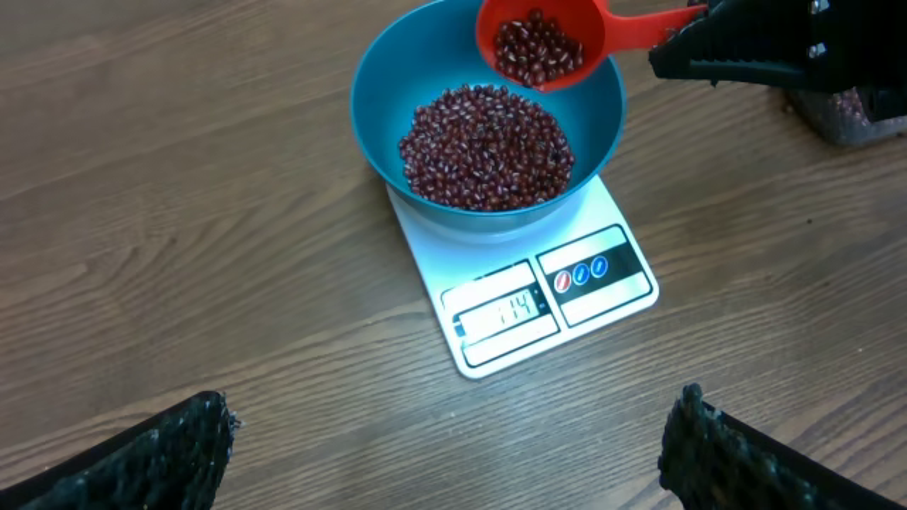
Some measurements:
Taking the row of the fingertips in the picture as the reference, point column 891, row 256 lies above it.
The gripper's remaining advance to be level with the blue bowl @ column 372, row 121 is 240 mm.
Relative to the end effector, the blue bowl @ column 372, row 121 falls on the left.
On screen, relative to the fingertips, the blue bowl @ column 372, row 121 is higher.
